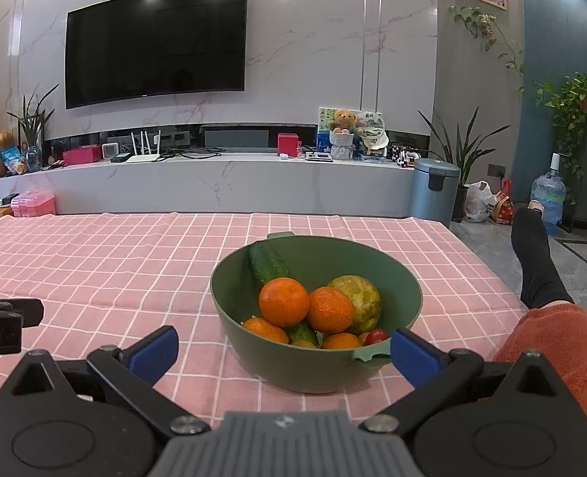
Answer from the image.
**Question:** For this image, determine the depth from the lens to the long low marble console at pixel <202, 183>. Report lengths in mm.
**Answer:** 1759 millimetres

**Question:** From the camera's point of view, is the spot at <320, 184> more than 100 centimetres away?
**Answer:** yes

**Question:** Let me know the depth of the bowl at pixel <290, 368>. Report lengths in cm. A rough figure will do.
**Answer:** 23 centimetres

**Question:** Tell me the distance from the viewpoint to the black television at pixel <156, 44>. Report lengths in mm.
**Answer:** 1541 millimetres

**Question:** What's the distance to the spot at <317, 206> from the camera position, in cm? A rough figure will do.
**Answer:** 184 centimetres

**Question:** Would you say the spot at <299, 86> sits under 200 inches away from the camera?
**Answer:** yes

